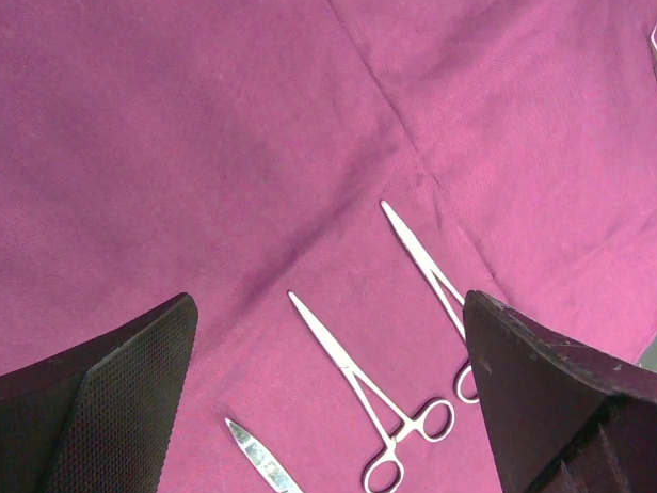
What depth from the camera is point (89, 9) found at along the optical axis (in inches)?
6.62

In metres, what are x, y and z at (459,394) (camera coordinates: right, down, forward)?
(0.086, 0.097, 0.302)

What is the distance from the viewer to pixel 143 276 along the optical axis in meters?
0.20

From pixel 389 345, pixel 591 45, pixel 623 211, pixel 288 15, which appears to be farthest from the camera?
pixel 623 211

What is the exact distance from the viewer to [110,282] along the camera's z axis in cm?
19.2

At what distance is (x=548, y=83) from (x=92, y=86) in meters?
0.25

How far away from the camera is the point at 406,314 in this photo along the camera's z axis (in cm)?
26.8

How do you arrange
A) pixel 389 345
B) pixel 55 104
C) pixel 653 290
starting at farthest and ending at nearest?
1. pixel 653 290
2. pixel 389 345
3. pixel 55 104

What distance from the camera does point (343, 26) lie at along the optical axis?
0.703ft

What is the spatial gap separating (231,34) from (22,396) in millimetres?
167

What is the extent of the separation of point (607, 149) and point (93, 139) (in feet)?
1.05

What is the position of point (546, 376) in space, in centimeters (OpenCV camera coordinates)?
(4.4, 2.6, 9.2)

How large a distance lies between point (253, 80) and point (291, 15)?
0.111ft

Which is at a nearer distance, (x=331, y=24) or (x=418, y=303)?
(x=331, y=24)

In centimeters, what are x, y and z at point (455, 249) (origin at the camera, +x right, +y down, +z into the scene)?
(7.6, 0.2, 27.5)

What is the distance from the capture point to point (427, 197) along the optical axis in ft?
0.84

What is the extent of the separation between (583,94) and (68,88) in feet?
0.97

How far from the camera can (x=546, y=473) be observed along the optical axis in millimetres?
92

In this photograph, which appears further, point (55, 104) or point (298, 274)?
point (298, 274)

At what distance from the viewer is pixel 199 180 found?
0.654 ft

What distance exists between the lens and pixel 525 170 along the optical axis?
0.29 meters

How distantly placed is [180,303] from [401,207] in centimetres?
14.7

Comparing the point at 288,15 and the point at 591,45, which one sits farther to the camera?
the point at 591,45
